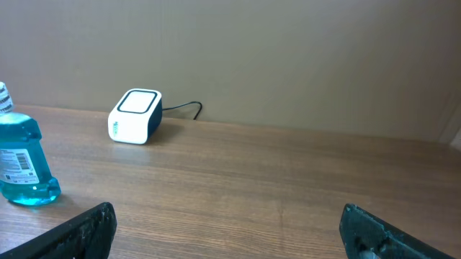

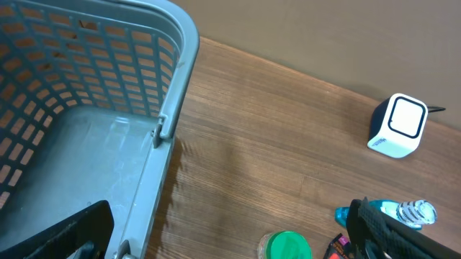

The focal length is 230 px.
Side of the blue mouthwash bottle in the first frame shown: left.
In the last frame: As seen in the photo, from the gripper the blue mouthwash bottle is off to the right.
